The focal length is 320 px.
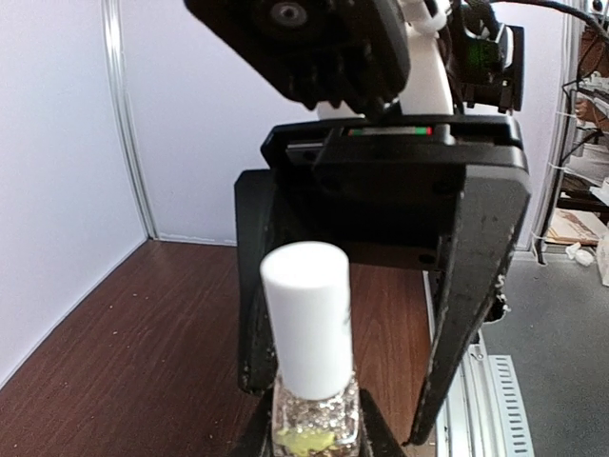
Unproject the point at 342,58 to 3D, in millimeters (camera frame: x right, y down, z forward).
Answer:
(6, -40, 63)

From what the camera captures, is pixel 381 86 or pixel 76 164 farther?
pixel 76 164

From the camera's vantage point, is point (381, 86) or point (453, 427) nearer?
point (381, 86)

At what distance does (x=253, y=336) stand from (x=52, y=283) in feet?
2.248

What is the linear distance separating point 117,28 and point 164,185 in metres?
0.449

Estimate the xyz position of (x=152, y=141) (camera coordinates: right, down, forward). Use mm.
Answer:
(-412, -250, 729)

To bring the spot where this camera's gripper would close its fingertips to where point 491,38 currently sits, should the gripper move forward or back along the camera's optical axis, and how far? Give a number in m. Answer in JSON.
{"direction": "forward", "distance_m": 0.061}

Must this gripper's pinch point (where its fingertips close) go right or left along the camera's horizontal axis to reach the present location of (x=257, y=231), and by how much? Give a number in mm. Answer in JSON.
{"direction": "left", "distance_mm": 20}

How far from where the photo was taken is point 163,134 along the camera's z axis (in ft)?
2.343

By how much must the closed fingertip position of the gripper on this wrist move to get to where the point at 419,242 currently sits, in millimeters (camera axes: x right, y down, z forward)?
(44, -51, 38)

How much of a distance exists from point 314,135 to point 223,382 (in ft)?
1.320

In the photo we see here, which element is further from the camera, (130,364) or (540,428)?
(130,364)

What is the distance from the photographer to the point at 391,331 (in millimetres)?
489

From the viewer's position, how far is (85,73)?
554 millimetres

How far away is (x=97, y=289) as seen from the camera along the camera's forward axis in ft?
2.012

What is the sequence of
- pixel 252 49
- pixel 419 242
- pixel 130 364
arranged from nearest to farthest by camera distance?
1. pixel 252 49
2. pixel 419 242
3. pixel 130 364

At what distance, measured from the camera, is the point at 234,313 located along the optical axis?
54.4cm

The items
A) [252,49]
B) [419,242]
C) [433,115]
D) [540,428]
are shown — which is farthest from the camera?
[540,428]

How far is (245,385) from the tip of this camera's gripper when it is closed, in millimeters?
24

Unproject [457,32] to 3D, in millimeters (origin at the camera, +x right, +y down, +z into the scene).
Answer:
(87, -125, 153)

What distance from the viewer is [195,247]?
759mm

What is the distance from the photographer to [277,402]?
0.067 meters

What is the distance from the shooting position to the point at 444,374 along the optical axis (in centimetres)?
7.3

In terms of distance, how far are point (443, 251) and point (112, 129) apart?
841 mm

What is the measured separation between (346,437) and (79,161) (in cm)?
78.5

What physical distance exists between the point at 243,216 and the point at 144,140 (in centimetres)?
78.8

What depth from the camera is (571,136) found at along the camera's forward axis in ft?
1.610
